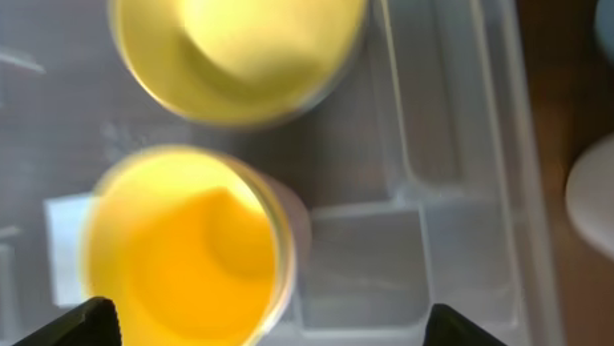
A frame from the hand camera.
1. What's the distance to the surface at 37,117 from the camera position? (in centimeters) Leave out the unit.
28
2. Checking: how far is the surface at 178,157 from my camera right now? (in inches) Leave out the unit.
6
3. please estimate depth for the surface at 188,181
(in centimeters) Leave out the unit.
19
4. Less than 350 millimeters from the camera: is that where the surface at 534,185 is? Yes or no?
Yes.
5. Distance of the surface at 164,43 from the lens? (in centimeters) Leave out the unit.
22
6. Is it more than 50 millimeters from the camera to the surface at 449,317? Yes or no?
Yes.
